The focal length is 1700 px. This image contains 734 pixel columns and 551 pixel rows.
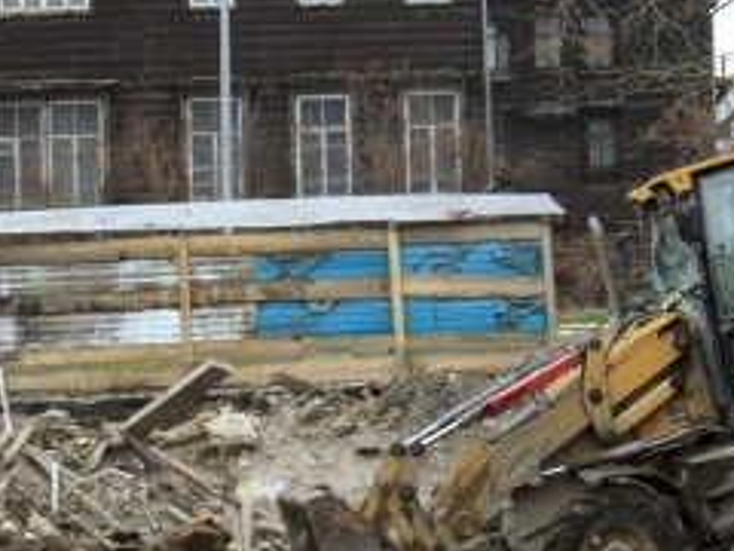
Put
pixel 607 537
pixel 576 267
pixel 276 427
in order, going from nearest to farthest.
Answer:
pixel 607 537, pixel 276 427, pixel 576 267

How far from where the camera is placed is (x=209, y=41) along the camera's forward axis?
33.5 meters

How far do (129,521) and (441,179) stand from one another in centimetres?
2082

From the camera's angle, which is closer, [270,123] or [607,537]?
[607,537]

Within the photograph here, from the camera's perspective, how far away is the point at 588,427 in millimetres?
9762

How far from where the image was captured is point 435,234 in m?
17.7

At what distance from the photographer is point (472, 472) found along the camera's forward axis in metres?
9.69

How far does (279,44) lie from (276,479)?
19.9 metres

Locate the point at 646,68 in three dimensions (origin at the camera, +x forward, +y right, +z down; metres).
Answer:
(18.74, 3.11, -2.29)

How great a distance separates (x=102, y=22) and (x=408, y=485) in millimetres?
24988

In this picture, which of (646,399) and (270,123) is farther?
(270,123)

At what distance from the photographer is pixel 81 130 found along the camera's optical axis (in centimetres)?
3337

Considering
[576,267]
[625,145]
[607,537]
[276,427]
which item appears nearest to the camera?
[607,537]

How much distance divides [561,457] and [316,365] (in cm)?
795

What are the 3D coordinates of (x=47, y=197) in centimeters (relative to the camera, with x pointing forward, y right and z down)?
(3274, -618, -151)

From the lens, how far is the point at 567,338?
18.9m

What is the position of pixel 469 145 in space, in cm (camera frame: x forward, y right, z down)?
(3230, 195, -248)

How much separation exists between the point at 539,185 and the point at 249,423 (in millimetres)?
22350

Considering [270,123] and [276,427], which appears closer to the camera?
[276,427]

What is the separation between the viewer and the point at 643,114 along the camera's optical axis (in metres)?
37.2

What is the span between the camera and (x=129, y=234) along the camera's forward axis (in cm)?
1788

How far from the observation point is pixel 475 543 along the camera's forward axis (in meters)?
10.7

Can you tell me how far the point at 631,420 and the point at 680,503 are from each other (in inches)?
21.0
